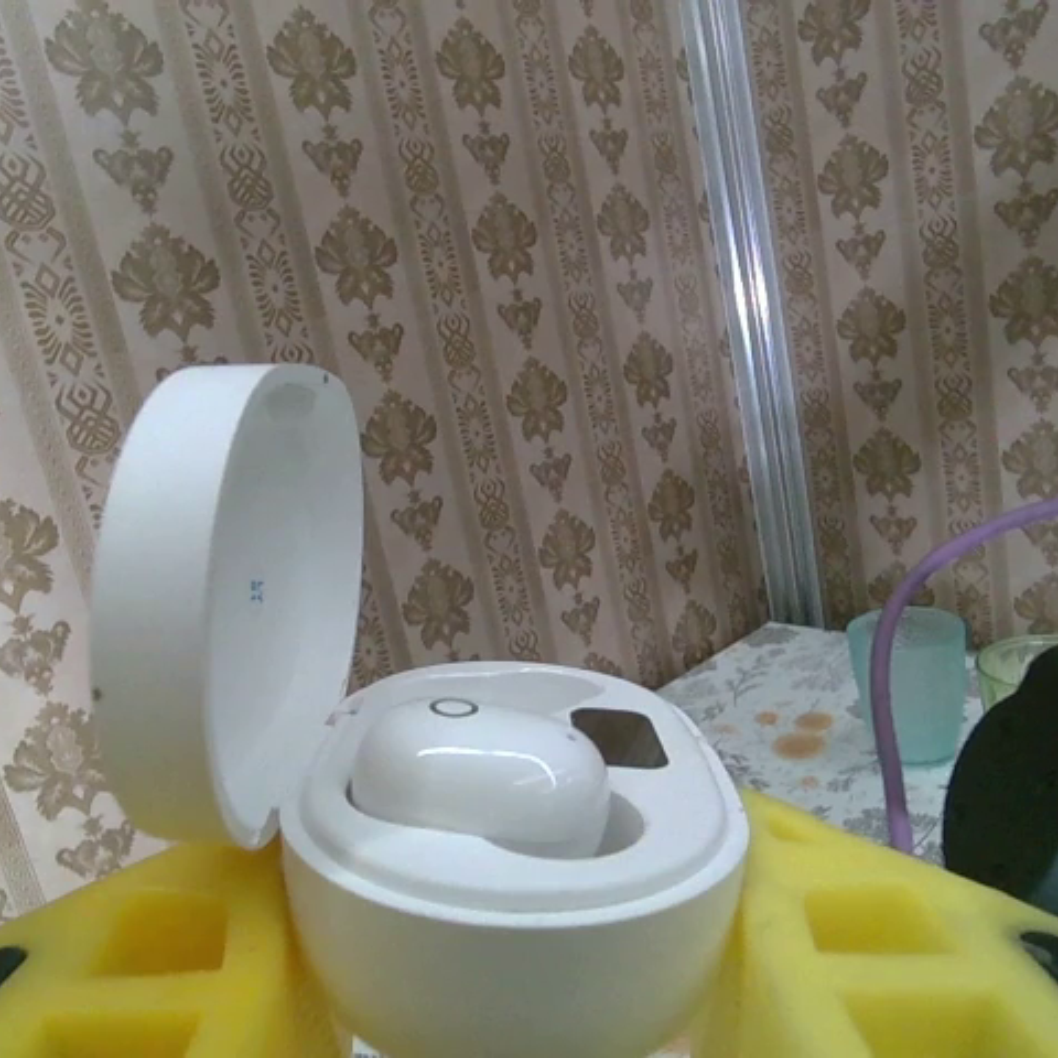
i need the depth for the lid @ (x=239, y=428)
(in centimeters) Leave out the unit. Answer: 6.0
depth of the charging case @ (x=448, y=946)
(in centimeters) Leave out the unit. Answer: 5.6
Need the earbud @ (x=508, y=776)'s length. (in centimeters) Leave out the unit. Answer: 2.0
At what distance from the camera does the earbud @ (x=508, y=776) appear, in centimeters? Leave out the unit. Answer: 6.4
